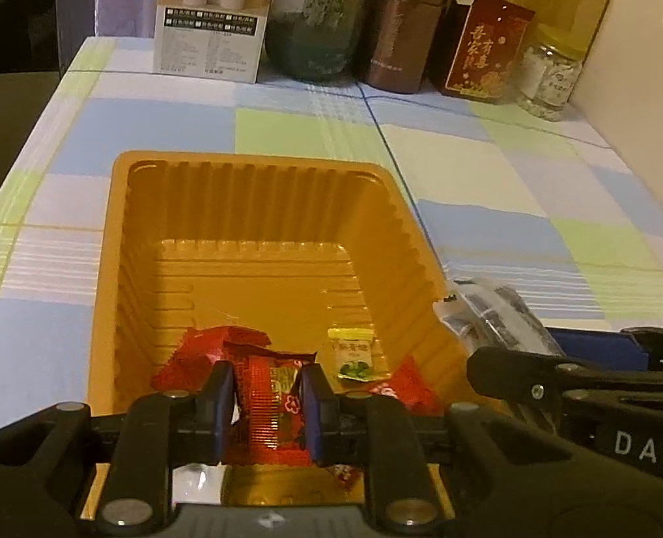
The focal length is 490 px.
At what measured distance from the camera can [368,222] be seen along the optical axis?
1.251 ft

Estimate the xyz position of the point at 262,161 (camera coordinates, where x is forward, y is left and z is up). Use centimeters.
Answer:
(35.1, 5.0, 8.0)

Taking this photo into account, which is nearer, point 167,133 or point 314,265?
point 314,265

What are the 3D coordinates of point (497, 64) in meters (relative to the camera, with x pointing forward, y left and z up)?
(0.652, -0.255, 0.299)

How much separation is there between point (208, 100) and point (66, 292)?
30.8 cm

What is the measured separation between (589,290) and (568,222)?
0.356 feet

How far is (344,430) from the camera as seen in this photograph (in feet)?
0.33

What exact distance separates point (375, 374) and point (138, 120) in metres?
0.35

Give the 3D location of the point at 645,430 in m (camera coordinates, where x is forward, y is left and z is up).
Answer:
(0.104, -0.084, -0.043)

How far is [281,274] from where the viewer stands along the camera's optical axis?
1.197ft

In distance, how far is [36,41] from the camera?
2.049 ft

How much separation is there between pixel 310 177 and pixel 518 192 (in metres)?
0.29

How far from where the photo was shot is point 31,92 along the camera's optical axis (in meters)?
0.69

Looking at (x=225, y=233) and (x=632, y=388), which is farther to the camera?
(x=225, y=233)

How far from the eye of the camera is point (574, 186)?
0.59 meters

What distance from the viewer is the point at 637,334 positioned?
16.8 cm

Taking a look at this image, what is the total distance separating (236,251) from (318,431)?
0.917 feet

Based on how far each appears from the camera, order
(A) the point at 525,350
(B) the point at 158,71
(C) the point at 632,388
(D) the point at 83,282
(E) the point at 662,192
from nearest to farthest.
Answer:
(C) the point at 632,388
(A) the point at 525,350
(D) the point at 83,282
(B) the point at 158,71
(E) the point at 662,192

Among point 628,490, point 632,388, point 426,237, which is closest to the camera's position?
point 628,490

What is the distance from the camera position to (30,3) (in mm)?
573

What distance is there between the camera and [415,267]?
0.33m

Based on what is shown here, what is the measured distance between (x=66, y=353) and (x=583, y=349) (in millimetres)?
286

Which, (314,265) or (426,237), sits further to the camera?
(426,237)
